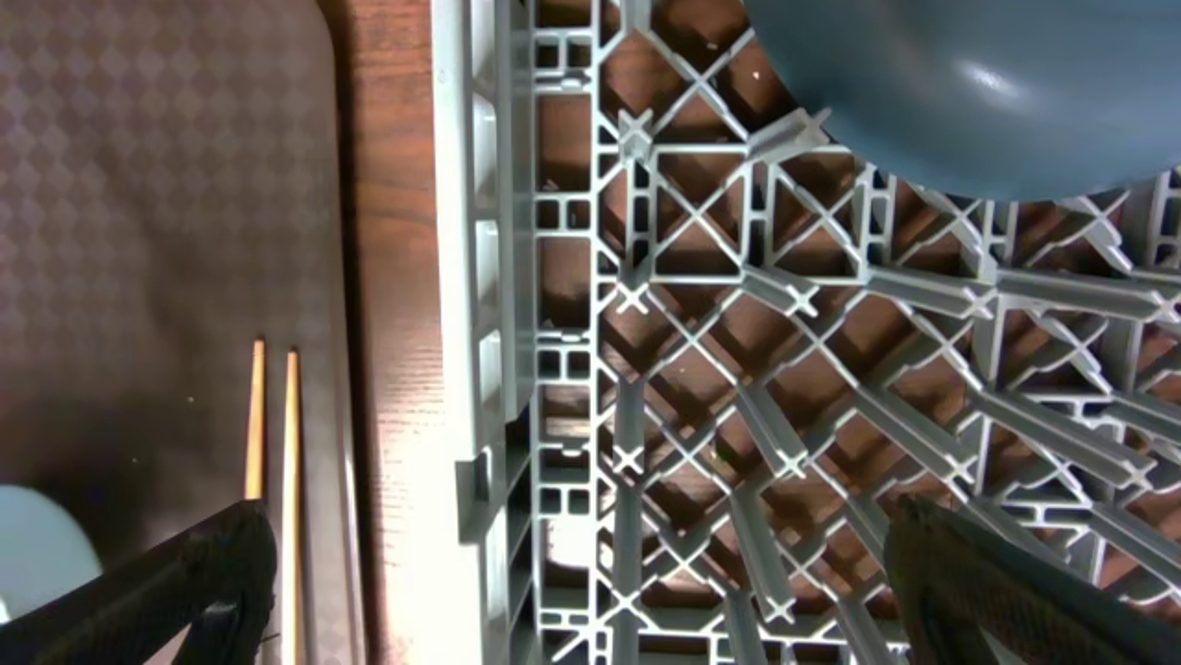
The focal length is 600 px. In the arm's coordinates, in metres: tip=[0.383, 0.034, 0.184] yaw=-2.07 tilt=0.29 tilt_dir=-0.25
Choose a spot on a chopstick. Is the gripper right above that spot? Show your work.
Chopstick: pixel (292, 435)
Spot straight below the gripper: (616, 343)
Gap right in the image ≈ -0.162 m
Gap up in the image ≈ -0.051 m
Image right, in the arm's axes = (cos(yaw), sin(yaw)) = (cos(-2.07), sin(-2.07)) = (-0.479, -0.878)
Image up, in the arm's axes = (-sin(yaw), cos(yaw)) = (0.878, -0.479)
Move = gap right × image right + gap up × image up = -0.162 × (-0.479, -0.878) + (-0.051) × (0.878, -0.479) = (0.033, 0.167) m
Goal = tip + move = (0.383, 0.034) + (0.033, 0.167) = (0.416, 0.201) m
Length of the move = √(0.033² + 0.167²) = 0.170 m
Lined up (within 0.02 m)? 0.170 ≥ 0.02, so no
